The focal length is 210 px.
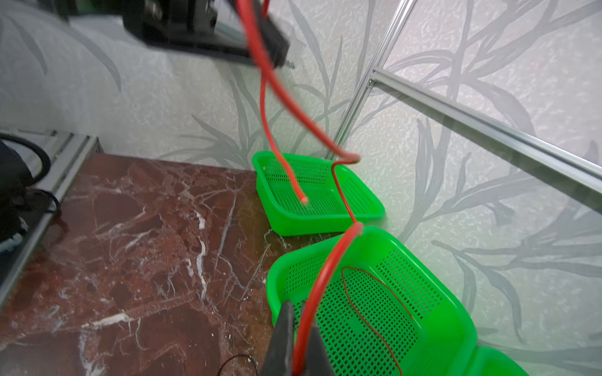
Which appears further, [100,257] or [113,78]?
[113,78]

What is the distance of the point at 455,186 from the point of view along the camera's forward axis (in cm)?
49.7

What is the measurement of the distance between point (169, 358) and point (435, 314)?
1.632 ft

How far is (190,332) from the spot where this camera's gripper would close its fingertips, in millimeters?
305

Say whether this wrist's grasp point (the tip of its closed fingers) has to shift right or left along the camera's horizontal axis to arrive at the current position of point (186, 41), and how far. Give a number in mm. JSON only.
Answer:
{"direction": "left", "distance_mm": 61}

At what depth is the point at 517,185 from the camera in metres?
0.409

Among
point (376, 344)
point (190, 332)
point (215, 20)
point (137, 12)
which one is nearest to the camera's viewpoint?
point (137, 12)

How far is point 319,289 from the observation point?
0.074 metres

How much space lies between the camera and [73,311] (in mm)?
284

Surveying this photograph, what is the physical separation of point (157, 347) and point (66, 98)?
0.565 meters

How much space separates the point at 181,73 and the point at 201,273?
0.463 meters

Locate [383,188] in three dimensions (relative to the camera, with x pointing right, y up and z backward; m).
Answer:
(0.282, 0.003, -0.664)

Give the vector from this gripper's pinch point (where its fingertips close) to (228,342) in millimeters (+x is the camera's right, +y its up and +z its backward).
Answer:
(-97, -167, -228)

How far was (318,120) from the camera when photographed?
761 mm

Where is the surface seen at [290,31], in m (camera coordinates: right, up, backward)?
(-0.008, 0.398, -0.569)

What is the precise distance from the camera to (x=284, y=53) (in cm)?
12.0

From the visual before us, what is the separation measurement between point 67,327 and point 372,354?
1.517 feet

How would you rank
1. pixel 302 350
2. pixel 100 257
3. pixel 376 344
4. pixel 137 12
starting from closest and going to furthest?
pixel 302 350 → pixel 137 12 → pixel 100 257 → pixel 376 344

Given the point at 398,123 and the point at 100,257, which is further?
the point at 398,123

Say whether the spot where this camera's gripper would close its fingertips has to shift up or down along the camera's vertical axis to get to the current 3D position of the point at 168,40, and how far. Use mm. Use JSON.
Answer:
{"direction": "up", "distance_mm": 130}

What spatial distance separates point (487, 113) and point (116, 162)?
852 mm

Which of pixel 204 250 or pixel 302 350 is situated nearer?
pixel 302 350

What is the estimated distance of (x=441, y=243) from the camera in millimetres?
515

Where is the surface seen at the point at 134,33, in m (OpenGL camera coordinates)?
(-0.091, 0.083, -0.121)

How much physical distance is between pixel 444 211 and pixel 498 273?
14.7cm

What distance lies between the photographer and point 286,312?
0.272 ft

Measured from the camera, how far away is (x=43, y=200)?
36.6 centimetres
